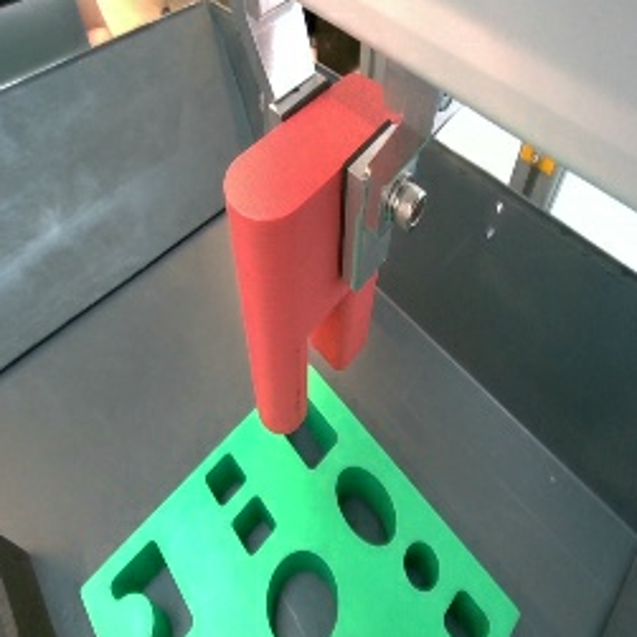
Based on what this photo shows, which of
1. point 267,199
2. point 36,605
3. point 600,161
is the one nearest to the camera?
point 600,161

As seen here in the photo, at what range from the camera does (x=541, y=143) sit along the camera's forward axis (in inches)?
2.69

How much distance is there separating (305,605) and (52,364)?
34.5cm

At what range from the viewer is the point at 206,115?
0.531m

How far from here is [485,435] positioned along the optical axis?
0.403 m

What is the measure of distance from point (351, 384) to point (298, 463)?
4.49 inches

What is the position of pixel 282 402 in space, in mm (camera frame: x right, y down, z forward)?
(-14, 24, 154)

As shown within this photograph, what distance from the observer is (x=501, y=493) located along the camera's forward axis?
37.5 cm

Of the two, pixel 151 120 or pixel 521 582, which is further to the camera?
pixel 151 120

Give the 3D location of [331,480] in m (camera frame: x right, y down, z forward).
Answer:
(0.010, 0.101, 0.330)

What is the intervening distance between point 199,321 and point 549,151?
44.2cm

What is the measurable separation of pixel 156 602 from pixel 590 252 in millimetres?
416

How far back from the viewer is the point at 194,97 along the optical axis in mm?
515

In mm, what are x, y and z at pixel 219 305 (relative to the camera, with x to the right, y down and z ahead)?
(-121, -12, 482)

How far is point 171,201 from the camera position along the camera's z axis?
0.521 metres

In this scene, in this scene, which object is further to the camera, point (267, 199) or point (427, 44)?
point (267, 199)

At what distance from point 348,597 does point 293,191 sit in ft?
0.841

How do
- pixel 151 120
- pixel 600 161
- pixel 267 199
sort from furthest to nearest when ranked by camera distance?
pixel 151 120 > pixel 267 199 > pixel 600 161

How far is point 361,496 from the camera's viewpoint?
365 millimetres

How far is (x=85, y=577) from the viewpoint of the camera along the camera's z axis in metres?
0.338

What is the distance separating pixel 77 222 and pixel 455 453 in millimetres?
462

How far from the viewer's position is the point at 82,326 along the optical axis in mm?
468

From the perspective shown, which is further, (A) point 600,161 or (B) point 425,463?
(B) point 425,463
